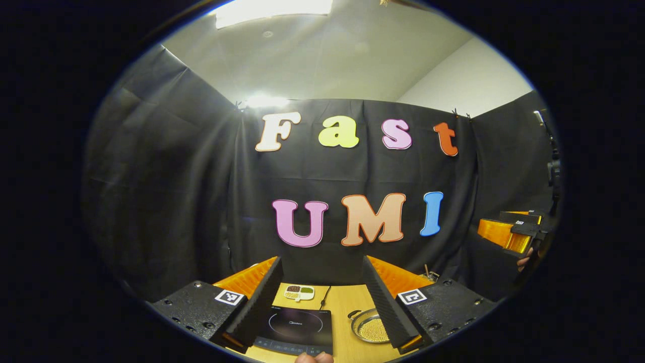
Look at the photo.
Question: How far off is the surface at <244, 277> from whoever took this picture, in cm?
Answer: 9.9 cm

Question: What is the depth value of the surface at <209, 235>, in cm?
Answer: 68.0 cm

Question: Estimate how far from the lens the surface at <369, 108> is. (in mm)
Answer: 898 mm

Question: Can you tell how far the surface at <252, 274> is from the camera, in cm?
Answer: 10.8 cm

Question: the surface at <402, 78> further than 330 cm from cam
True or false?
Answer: False

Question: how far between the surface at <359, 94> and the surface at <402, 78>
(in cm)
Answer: 80.5 cm

